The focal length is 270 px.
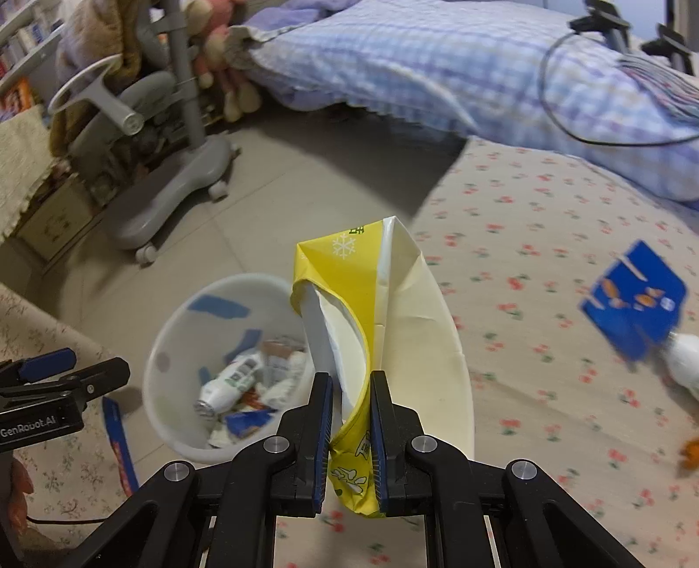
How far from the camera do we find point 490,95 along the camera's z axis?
1.253 feet

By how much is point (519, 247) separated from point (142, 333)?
0.874 meters

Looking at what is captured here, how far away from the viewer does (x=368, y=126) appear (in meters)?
1.082

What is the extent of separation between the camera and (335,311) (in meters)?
0.118

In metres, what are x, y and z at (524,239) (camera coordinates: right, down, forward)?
(0.152, -0.045, 0.233)

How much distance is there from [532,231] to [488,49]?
0.381 metres

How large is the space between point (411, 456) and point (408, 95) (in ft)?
2.079

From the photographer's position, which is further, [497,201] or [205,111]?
[205,111]

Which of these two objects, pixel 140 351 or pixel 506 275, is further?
pixel 140 351

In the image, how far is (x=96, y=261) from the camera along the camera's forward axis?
1.001 metres

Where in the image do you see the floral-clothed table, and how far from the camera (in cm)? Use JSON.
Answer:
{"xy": [546, 262], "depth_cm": 21.4}

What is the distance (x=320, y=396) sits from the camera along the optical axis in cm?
9.5

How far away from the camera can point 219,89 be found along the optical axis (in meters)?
1.184

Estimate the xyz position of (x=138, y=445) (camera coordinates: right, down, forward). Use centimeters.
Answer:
(-47.7, 34.8, 50.5)

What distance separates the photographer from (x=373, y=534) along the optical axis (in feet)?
0.443

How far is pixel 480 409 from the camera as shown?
16.6cm

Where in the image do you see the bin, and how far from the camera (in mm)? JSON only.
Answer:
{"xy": [175, 315], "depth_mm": 290}

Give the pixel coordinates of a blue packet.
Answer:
[634, 302]

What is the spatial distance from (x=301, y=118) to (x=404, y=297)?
4.768 feet

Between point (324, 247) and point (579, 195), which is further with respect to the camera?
point (579, 195)
